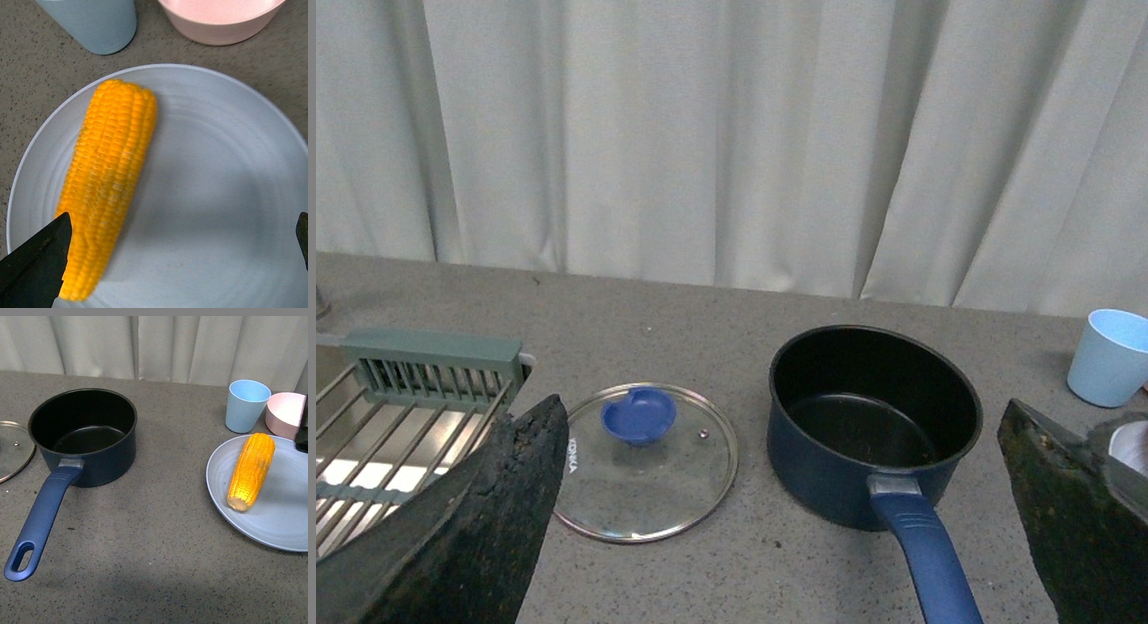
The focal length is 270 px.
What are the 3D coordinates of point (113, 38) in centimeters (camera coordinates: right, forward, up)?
(-3.3, 22.3, 9.4)

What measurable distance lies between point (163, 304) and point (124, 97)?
0.480 ft

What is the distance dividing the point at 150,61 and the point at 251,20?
0.284ft

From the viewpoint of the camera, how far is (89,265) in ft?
0.554

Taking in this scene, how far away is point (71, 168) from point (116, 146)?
0.033m

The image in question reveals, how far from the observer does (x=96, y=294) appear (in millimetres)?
197

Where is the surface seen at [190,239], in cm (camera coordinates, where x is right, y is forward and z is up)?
(2.6, 19.5, -6.1)

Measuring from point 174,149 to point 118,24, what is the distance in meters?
0.106

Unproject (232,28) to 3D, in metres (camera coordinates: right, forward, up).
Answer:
(0.055, 0.192, 0.088)

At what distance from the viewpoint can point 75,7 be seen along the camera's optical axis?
6.95 inches

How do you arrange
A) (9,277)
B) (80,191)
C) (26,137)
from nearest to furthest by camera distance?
(9,277)
(80,191)
(26,137)

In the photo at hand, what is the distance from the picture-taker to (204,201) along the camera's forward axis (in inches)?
7.82

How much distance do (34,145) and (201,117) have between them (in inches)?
4.94

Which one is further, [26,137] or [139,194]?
[26,137]

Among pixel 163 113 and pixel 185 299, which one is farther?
pixel 163 113

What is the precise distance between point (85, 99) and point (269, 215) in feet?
0.513

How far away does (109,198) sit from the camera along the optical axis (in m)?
0.174

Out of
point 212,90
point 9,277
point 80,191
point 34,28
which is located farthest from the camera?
point 34,28

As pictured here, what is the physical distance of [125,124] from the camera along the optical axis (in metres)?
0.179

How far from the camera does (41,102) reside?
24.7 centimetres

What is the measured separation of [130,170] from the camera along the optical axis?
0.593 feet

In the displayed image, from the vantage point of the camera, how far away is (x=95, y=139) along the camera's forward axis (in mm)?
177

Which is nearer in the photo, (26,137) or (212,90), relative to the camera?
(212,90)
